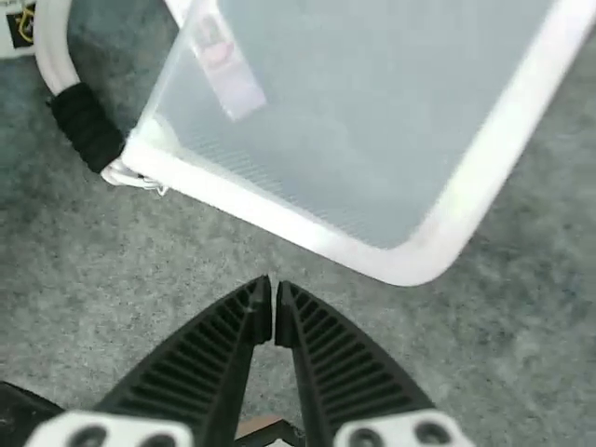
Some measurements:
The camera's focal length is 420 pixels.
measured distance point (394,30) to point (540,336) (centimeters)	14.1
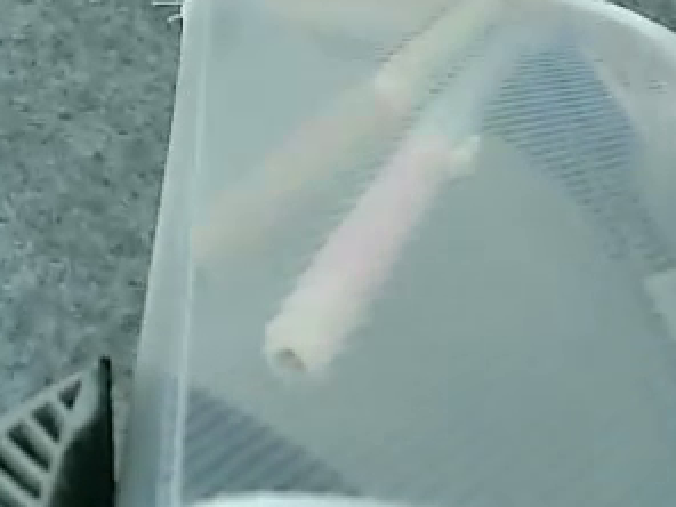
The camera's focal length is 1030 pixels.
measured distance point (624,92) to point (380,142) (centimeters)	6.4
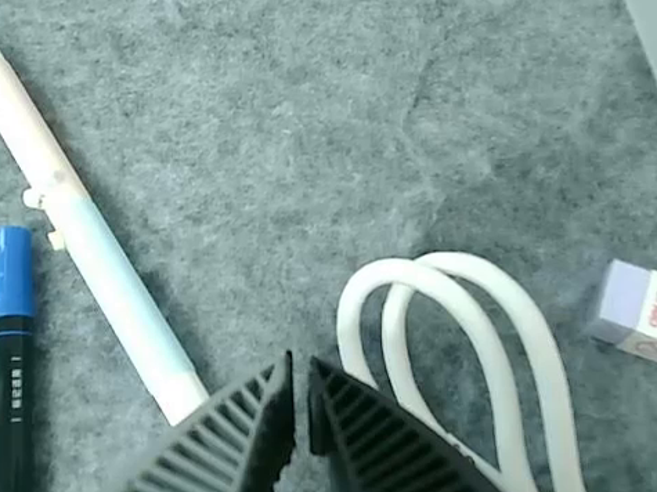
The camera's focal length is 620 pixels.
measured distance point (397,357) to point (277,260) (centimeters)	4.7
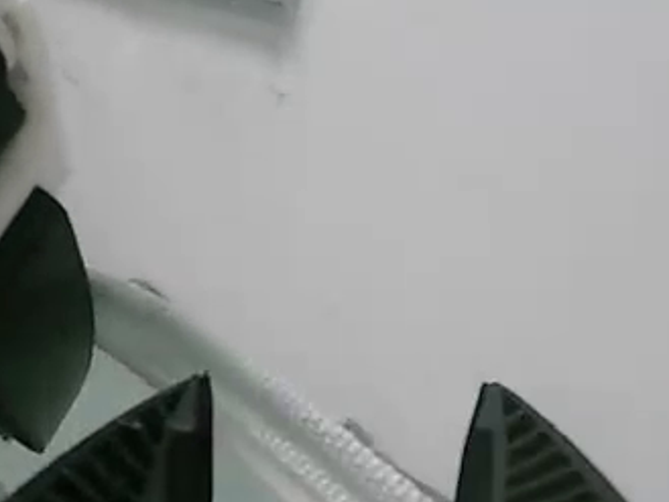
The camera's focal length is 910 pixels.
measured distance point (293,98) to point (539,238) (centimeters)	18.8
